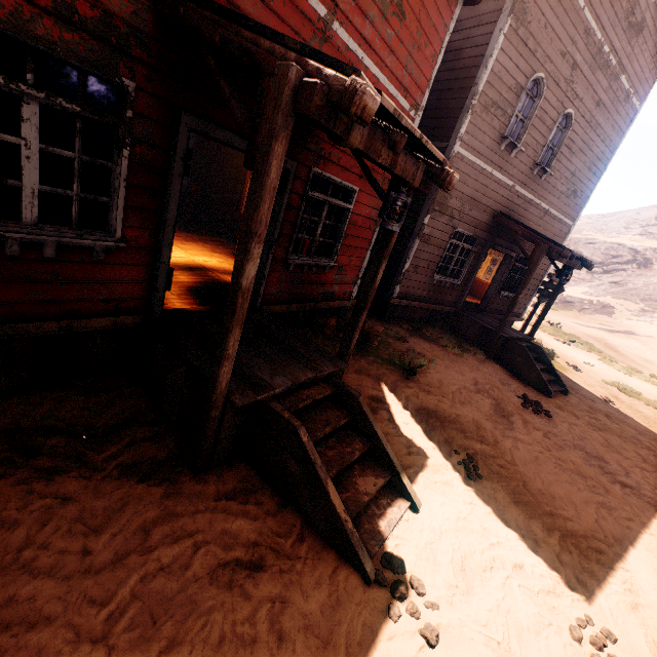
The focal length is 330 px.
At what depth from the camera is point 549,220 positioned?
11672mm

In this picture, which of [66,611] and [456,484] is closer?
[66,611]

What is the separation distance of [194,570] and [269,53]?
12.9 feet

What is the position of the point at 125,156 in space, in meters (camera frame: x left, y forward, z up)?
(1.96, 3.17, 1.66)

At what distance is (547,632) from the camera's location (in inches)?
119

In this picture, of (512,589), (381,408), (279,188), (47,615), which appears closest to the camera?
(47,615)

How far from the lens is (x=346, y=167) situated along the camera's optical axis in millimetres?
5715

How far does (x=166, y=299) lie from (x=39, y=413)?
76.1 inches

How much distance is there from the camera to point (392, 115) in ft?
8.14

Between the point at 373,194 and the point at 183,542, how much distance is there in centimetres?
637

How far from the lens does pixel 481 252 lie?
10492 mm

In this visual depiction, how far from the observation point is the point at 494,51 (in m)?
7.29

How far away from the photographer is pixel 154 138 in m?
3.32

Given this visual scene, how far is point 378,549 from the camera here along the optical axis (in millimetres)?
3158

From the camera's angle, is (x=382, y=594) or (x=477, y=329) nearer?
(x=382, y=594)

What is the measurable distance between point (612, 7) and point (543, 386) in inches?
396

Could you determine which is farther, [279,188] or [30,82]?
[279,188]

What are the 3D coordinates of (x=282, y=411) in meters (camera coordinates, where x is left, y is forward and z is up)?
(0.47, 3.36, -0.85)

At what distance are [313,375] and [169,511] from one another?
1977 mm

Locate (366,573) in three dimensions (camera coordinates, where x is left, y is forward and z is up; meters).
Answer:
(-0.34, 2.88, -2.15)

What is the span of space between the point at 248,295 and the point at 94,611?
2.37 metres

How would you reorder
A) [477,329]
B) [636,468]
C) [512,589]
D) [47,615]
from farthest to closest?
[477,329], [636,468], [512,589], [47,615]

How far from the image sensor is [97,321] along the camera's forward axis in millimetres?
3613
